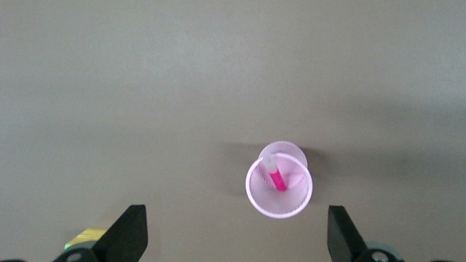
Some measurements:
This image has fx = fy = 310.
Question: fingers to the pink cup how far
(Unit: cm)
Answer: Measured at the fingertips, my distance to the pink cup is 29.8 cm.

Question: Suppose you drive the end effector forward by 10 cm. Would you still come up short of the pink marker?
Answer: yep

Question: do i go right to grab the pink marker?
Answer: yep

